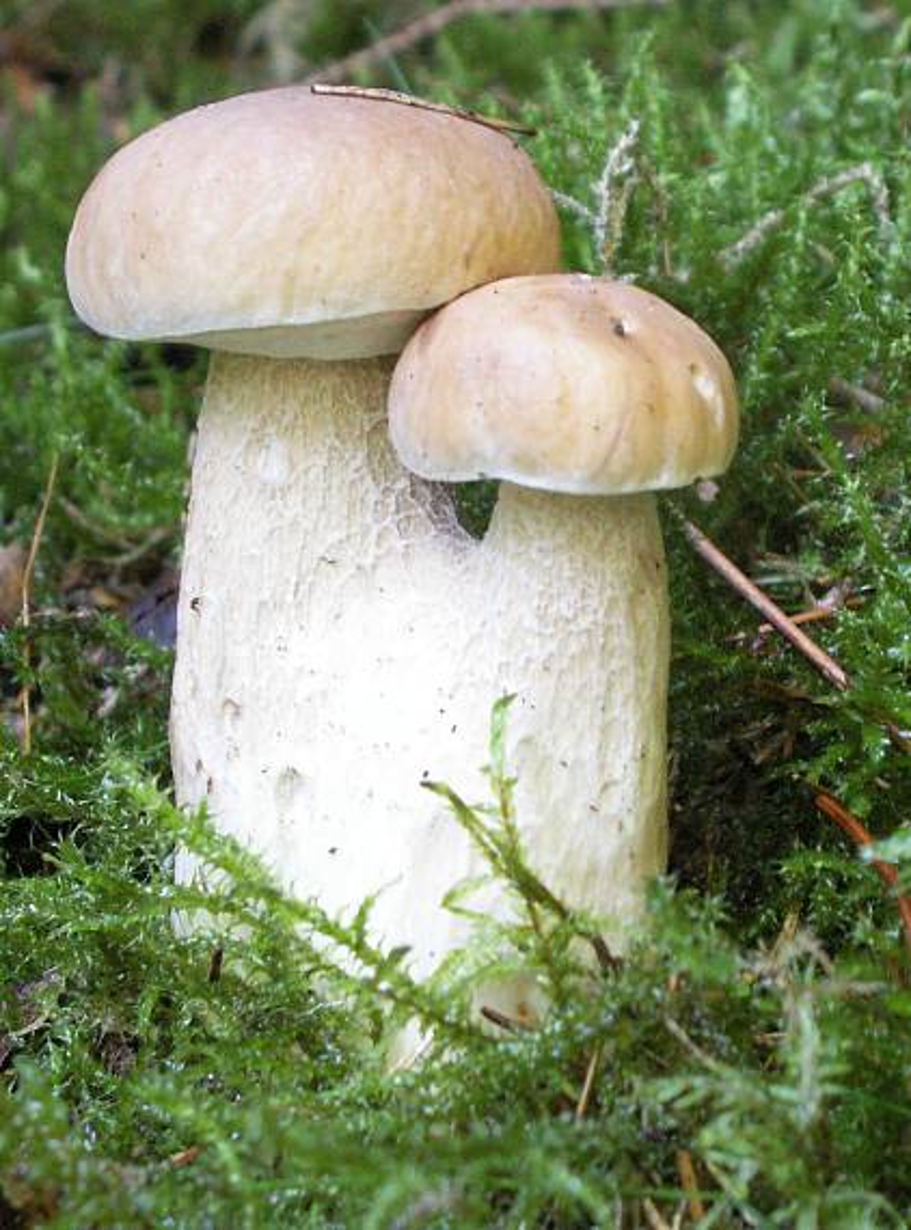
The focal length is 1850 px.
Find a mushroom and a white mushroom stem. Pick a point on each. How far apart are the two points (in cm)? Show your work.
Mushroom: at (307, 445), depth ≈ 27.7 cm
White mushroom stem: at (411, 661), depth ≈ 27.1 cm
Gap across the image ≈ 3.6 cm
Depth gap = 27.7 - 27.1 = 0.6 cm
Distance = √(gap across the image² + depth gap²) = √(3.6² + 0.6²) = 3.6 cm
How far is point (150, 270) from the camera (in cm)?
24.9
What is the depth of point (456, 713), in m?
0.27
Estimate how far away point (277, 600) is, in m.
0.28
